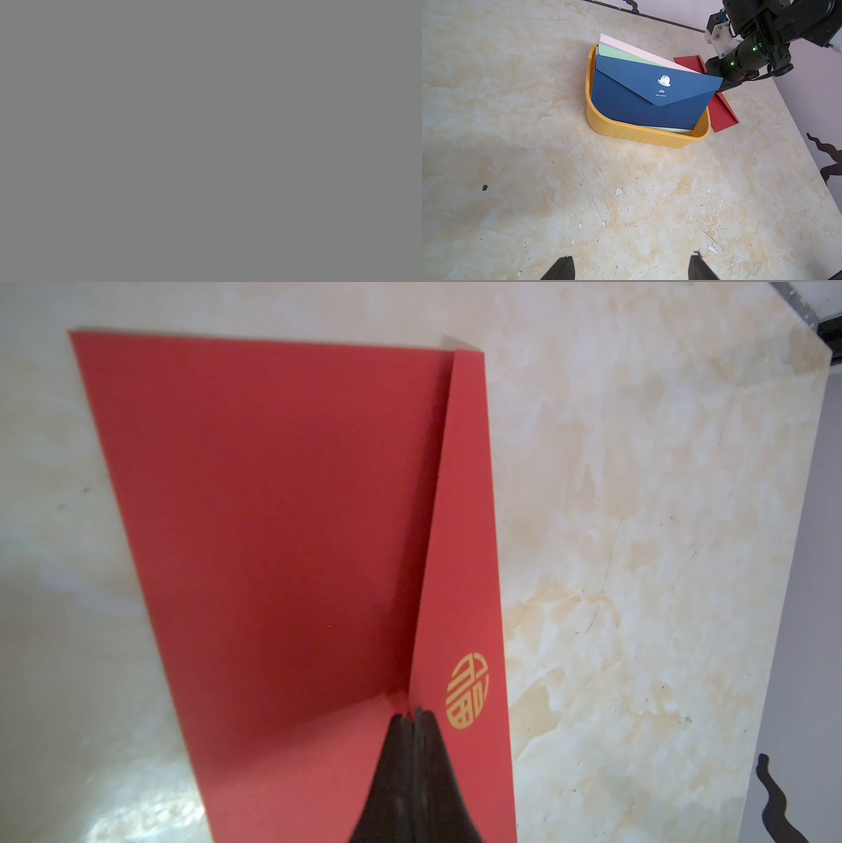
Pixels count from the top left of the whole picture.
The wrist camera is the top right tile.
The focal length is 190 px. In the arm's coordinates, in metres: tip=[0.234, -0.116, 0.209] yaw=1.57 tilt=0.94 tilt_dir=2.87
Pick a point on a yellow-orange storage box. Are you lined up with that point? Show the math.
Yellow-orange storage box: pixel (647, 136)
Where the gripper would land, going straight down: (578, 258)
Offset right in the picture ≈ 0.098 m
Offset up in the picture ≈ 0.183 m
Picture right, in the arm's axes = (cos(yaw), sin(yaw)) = (cos(1.57), sin(1.57)) = (0.001, 1.000)
Picture up, in the arm's axes = (-sin(yaw), cos(yaw)) = (-1.000, 0.001)
Move = offset right × picture right + offset up × picture up = 0.098 × (0.001, 1.000) + 0.183 × (-1.000, 0.001) = (-0.183, 0.098) m
Goal = tip + move = (0.234, -0.116) + (-0.183, 0.098) = (0.051, -0.018) m
Distance to move = √((-0.183)² + 0.098²) = 0.208 m
Lined up (within 0.02 m)? 0.208 ≥ 0.02, so no
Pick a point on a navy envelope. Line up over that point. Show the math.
Navy envelope: pixel (647, 102)
Where the gripper would land, going straight down: (578, 258)
Offset right in the picture ≈ 0.083 m
Offset up in the picture ≈ 0.222 m
Picture right, in the arm's axes = (cos(yaw), sin(yaw)) = (cos(1.57), sin(1.57)) = (0.001, 1.000)
Picture up, in the arm's axes = (-sin(yaw), cos(yaw)) = (-1.000, 0.001)
Move = offset right × picture right + offset up × picture up = 0.083 × (0.001, 1.000) + 0.222 × (-1.000, 0.001) = (-0.222, 0.083) m
Goal = tip + move = (0.234, -0.116) + (-0.222, 0.083) = (0.012, -0.033) m
Distance to move = √((-0.222)² + 0.083²) = 0.237 m
Lined up before the move (within 0.02 m)? 0.237 ≥ 0.02, so no
